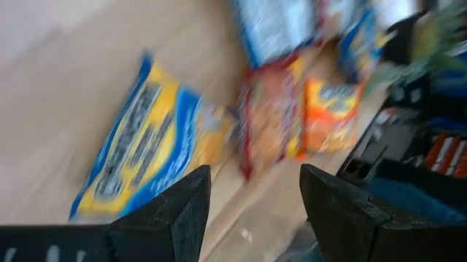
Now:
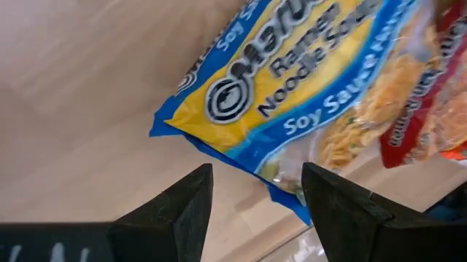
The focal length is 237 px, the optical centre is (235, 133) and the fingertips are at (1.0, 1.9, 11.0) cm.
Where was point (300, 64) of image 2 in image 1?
[142, 160]
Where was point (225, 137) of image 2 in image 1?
[116, 206]
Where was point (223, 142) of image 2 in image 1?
[113, 208]
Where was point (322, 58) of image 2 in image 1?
[154, 153]
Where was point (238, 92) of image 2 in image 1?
[112, 182]
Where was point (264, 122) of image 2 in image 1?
[137, 190]
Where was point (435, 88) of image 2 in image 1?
[246, 133]
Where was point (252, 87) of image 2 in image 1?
[121, 176]
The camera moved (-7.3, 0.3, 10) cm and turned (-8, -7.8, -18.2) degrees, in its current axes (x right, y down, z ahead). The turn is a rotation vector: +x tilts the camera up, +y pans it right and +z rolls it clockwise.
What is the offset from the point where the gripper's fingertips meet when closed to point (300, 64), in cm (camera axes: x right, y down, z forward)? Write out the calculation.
Match in image 1: (142, 160)
Lens distortion: small
With the camera's turn undone = (142, 160) rotated by (8, 7.8, 18.2) degrees = (178, 103)
Parallax in x = 178 - 300 = -122 px
Pixels from centre = 178 - 235 = -57 px
Depth = (focal length × move right - pixels from centre × move ahead) / parallax = (237 × (-7.3) - (-57) × 10) / (-122) = (-1730.1 - (-570)) / (-122) = -1160.1 / (-122) = 9.5 cm
Right of the camera = (x - centre x) × depth / focal length = (300 - 235) × 9.5 / 237 = 2.6 cm
Down from the camera = (y - centre y) × depth / focal length = (64 - 133) × 9.5 / 237 = -2.8 cm
Offset = (right, down, depth) - fingertips = (2.6, -2.8, 9.5) - (1.0, 1.9, 11.0) = (1.6, -4.7, -1.5) cm
Between the fingers? no
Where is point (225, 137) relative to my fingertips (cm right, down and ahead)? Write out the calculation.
Match in image 1: (116, 206)
Lens distortion: small
With the camera's turn undone = (116, 206) rotated by (8, 7.8, 18.2) degrees = (145, 136)
Parallax in x = 145 - 225 = -80 px
Pixels from centre = 145 - 235 = -90 px
Depth = (focal length × move right - pixels from centre × move ahead) / parallax = (237 × (-7.3) - (-90) × 10) / (-80) = (-1730.1 - (-900)) / (-80) = -830.1 / (-80) = 10.4 cm
Right of the camera = (x - centre x) × depth / focal length = (225 - 235) × 10.4 / 237 = -0.4 cm
Down from the camera = (y - centre y) × depth / focal length = (137 - 133) × 10.4 / 237 = 0.2 cm
Offset = (right, down, depth) - fingertips = (-0.4, 0.2, 10.4) - (1.0, 1.9, 11.0) = (-1.4, -1.7, -0.6) cm
Between the fingers? no
